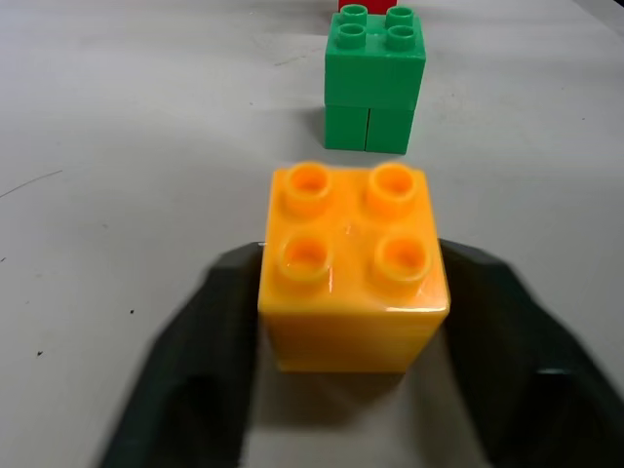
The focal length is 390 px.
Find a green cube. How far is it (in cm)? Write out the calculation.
Position in the image: (374, 83)
Opposite edges: (325, 55), (425, 59)
Size in the image = sqrt((425 - 325)**2 + (59 - 55)**2) = 100 px
Real size ~ 3.0 cm
Distance = focal length * real size / size in the image = 390 * 3.0 / 100 = 11.7 cm
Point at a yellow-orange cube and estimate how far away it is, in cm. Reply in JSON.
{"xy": [352, 283], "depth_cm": 7.1}
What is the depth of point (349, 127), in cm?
13.7
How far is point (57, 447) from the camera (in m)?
0.078
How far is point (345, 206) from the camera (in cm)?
8.2
